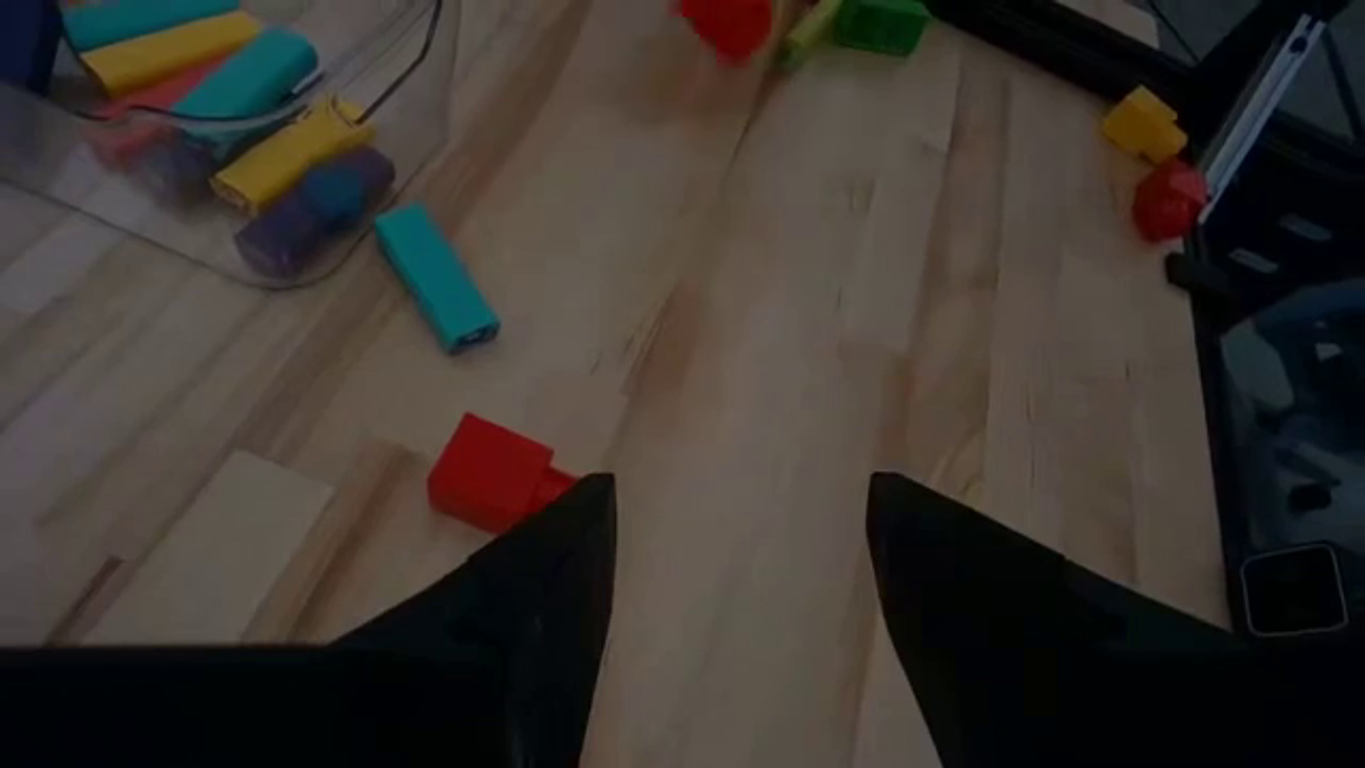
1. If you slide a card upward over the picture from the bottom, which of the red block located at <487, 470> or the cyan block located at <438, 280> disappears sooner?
the red block
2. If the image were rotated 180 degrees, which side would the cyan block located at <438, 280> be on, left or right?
right
